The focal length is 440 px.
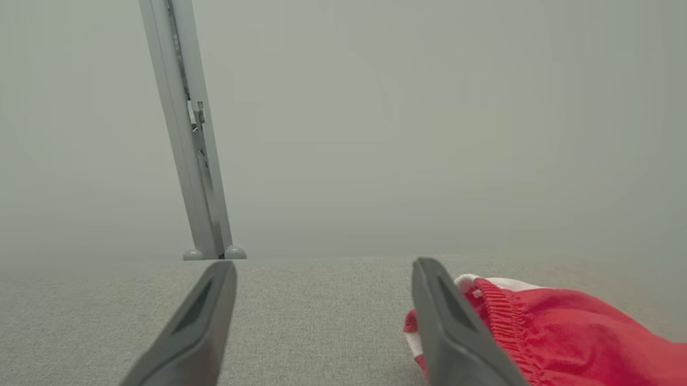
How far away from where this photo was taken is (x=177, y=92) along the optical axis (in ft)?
2.18

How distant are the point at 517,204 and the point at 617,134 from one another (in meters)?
0.17

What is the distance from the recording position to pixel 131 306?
38.5 centimetres

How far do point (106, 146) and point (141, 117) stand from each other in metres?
0.08

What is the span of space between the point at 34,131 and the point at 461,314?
0.81 meters

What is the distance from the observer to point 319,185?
71.6cm

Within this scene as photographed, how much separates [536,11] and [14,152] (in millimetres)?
849

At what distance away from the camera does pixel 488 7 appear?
0.61 meters

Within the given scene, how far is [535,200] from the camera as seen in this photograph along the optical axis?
70.2 cm

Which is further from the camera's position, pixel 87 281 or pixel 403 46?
pixel 403 46

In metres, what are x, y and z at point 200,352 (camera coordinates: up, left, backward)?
(-0.031, 0.028, -0.082)

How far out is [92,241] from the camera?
29.67 inches

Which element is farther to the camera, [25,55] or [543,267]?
[25,55]

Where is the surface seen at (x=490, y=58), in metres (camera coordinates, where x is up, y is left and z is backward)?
(0.192, -0.208, -0.635)

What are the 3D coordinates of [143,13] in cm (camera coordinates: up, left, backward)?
(26.6, 29.7, -62.4)

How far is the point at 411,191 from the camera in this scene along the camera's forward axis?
2.330ft

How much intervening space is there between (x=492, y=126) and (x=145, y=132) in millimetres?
546

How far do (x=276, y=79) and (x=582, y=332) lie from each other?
1.780ft

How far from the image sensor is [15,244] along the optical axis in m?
0.76

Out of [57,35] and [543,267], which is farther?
[57,35]

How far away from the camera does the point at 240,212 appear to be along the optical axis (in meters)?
0.74
